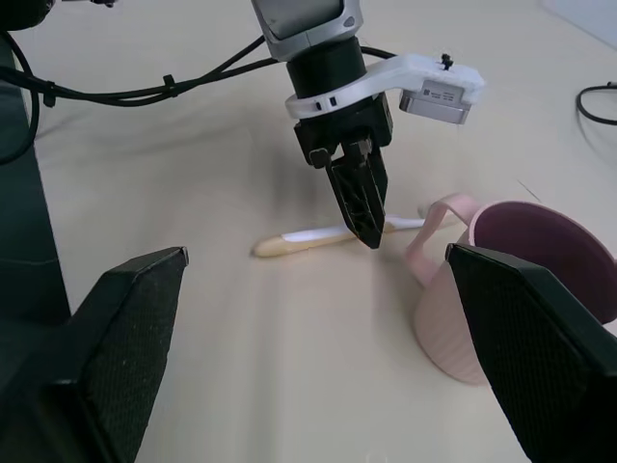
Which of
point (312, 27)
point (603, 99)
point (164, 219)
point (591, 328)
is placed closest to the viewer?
point (591, 328)

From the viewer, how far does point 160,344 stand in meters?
0.08

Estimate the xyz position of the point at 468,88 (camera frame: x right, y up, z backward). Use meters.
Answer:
(0.099, 0.086, -0.227)

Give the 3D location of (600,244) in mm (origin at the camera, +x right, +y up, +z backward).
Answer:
(159, -7, -202)

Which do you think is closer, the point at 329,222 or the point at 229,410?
the point at 229,410

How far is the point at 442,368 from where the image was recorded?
245mm

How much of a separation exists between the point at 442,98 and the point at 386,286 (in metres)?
0.14

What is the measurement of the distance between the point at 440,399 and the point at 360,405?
0.170ft

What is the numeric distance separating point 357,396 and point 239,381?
7.4cm

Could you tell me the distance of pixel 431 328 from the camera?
0.789 feet

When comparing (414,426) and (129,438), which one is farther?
(414,426)

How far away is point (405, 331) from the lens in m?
0.27

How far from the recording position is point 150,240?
288 mm

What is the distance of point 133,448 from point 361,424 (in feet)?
0.62

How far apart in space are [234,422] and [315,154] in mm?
173

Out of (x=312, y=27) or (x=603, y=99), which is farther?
(x=603, y=99)

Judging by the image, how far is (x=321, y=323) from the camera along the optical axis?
26.5cm

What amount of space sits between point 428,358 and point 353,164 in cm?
13.9

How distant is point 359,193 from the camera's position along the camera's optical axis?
0.25 metres

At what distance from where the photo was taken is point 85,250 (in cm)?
27.6

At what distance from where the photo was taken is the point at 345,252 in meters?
0.30

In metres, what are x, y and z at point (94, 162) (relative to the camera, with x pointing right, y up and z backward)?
(-0.183, 0.060, -0.332)

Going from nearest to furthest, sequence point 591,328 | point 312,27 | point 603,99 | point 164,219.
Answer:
point 591,328, point 312,27, point 164,219, point 603,99
